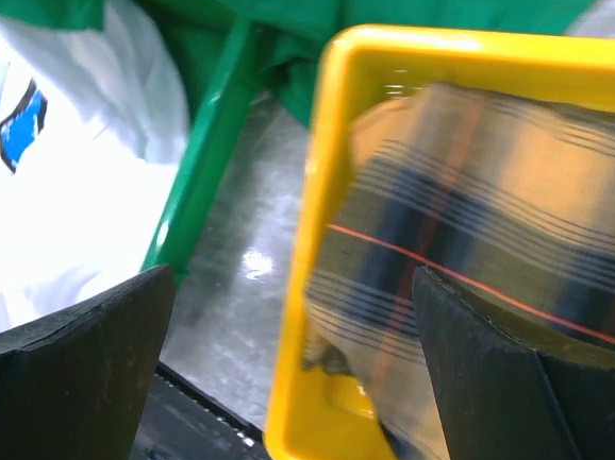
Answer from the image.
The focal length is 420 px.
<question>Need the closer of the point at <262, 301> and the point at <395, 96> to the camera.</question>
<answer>the point at <395, 96></answer>
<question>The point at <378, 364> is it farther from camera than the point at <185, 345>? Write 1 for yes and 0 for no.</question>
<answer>0</answer>
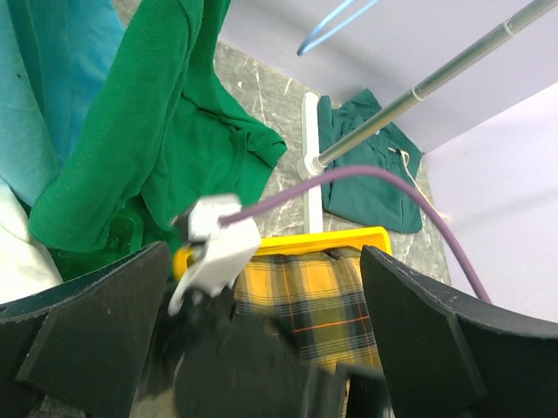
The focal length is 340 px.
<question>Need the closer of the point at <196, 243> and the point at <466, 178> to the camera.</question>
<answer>the point at <196, 243></answer>
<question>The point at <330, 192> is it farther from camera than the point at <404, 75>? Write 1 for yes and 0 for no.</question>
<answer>0</answer>
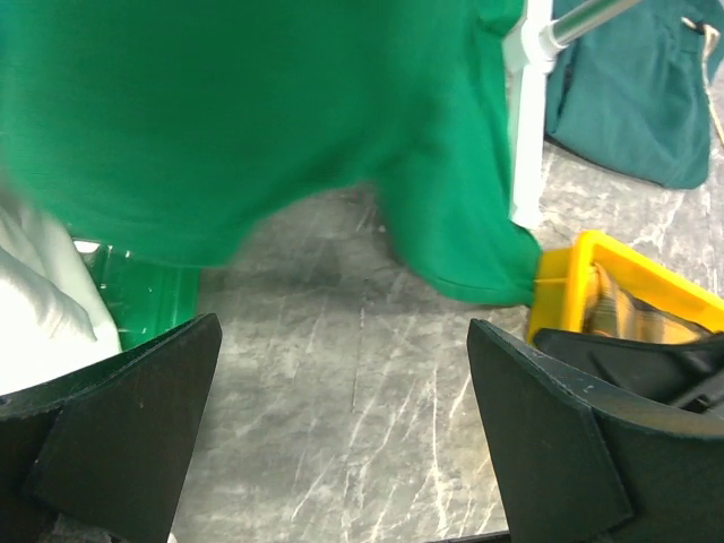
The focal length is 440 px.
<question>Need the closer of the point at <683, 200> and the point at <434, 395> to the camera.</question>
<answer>the point at <434, 395></answer>
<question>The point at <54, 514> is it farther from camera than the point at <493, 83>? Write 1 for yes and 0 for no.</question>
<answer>0</answer>
